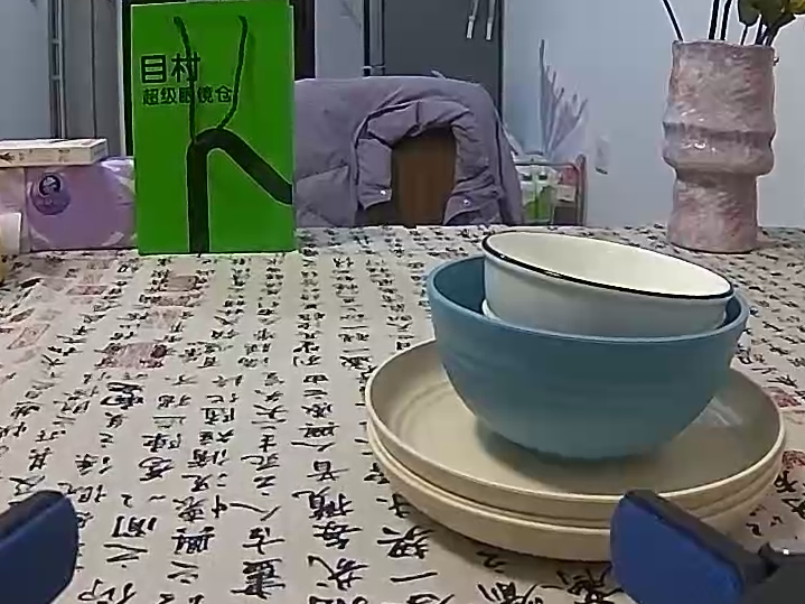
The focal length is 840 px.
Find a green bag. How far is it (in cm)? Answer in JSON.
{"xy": [211, 80], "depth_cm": 87.1}
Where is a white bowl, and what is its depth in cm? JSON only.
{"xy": [546, 281], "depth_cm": 33.3}
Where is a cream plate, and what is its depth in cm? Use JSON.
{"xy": [732, 448], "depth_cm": 36.8}
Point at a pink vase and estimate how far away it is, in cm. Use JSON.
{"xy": [720, 84], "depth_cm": 85.8}
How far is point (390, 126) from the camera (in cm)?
158.7
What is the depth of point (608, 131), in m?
2.234
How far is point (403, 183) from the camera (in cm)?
158.8
